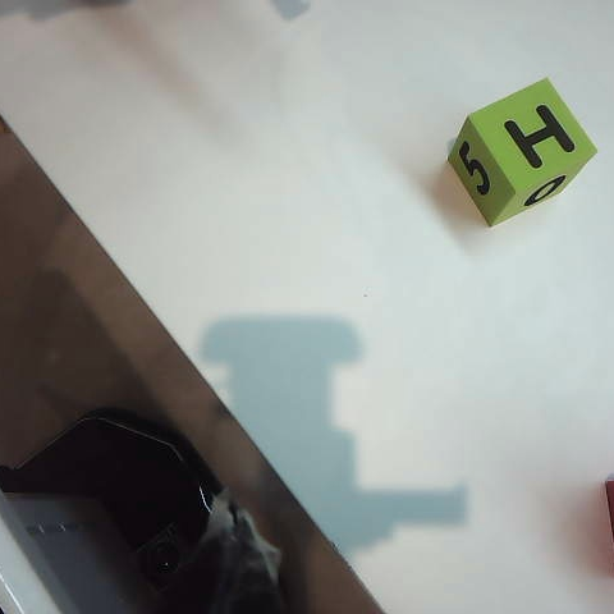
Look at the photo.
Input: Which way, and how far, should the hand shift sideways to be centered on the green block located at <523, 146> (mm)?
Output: It comes to 129 mm right.
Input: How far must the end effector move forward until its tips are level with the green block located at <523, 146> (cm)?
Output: The green block located at <523, 146>: 24.9 cm.
